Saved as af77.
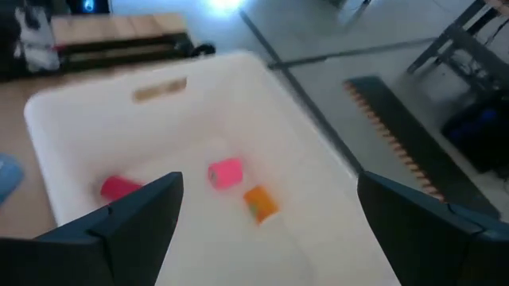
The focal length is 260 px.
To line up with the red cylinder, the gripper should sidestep left.
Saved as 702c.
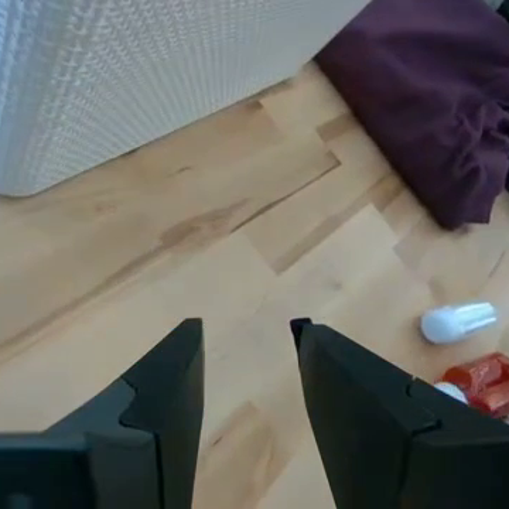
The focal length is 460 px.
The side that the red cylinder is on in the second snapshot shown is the right.
